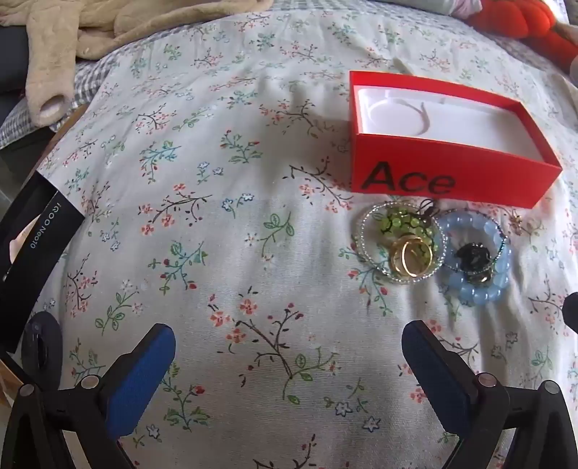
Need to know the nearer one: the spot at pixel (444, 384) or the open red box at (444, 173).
The spot at pixel (444, 384)
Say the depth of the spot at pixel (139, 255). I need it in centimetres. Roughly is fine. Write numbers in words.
Eighteen centimetres
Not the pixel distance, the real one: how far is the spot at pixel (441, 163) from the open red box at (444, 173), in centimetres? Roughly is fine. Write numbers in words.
One centimetre
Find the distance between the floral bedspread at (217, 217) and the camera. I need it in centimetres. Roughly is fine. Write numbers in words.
Nineteen centimetres
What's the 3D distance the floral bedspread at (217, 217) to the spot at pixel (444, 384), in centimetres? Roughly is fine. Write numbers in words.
Seventeen centimetres
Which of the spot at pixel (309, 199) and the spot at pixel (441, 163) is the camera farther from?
The spot at pixel (309, 199)
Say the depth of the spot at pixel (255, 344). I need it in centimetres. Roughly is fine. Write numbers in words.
Fifteen centimetres
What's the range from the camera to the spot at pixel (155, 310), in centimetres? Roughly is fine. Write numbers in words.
Sixteen centimetres
